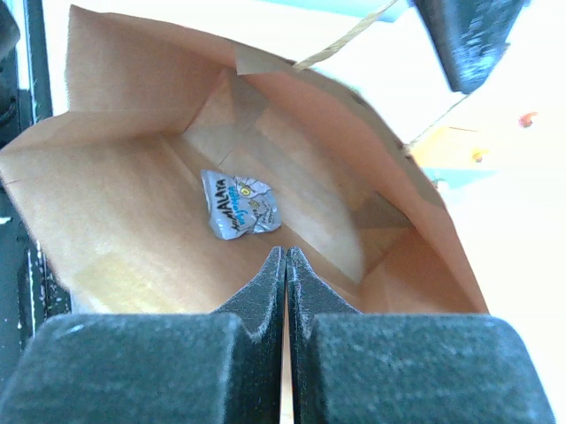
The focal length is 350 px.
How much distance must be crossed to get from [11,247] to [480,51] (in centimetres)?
41.7

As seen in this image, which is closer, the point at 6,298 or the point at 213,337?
the point at 213,337

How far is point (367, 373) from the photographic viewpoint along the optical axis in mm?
31

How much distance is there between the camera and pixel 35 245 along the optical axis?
0.35m

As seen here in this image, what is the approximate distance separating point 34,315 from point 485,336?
0.40 metres

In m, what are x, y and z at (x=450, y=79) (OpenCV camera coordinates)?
(0.067, -0.057, 0.142)

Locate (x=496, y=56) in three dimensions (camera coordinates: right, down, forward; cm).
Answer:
(8.5, -6.6, 14.0)

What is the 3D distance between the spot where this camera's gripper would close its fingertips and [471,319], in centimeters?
11.7

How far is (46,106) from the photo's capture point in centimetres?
39.9

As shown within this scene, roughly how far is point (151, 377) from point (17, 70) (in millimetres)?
517

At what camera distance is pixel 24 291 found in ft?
1.08

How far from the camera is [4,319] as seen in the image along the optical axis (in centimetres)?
31.5

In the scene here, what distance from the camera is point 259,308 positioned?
0.08 metres

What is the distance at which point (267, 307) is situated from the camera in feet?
0.27

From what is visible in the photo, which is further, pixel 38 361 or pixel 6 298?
pixel 6 298

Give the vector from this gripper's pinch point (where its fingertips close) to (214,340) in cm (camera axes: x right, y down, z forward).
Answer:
(-0.6, -0.4, -11.7)

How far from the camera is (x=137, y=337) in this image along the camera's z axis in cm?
3.3

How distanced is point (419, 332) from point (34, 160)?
290 millimetres

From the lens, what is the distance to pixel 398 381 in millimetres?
30

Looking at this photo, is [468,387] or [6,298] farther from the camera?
[6,298]

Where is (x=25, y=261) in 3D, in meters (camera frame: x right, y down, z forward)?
(-0.262, 0.044, 0.340)

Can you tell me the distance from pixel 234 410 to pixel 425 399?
0.02m

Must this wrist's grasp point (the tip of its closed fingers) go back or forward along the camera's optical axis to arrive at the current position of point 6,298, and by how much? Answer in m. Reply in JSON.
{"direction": "forward", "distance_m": 0.173}

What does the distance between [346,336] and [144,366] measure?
1.9cm

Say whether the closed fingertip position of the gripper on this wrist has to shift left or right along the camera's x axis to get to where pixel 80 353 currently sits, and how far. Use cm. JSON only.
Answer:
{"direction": "left", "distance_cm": 1.8}
